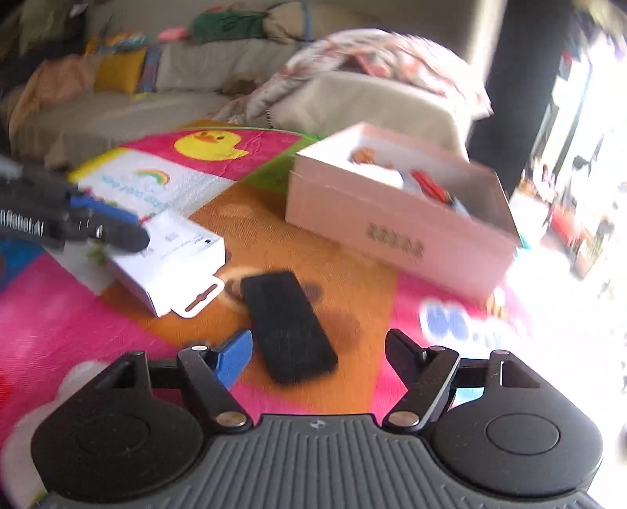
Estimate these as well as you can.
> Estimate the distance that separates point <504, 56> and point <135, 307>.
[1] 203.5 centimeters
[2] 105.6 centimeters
2
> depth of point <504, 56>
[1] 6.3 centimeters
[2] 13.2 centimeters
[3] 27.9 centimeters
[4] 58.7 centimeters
4
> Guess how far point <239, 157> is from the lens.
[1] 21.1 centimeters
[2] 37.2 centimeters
2
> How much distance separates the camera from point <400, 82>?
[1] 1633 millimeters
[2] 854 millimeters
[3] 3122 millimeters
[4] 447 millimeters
4
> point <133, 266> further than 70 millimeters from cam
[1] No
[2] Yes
2
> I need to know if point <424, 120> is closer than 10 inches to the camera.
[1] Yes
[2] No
2
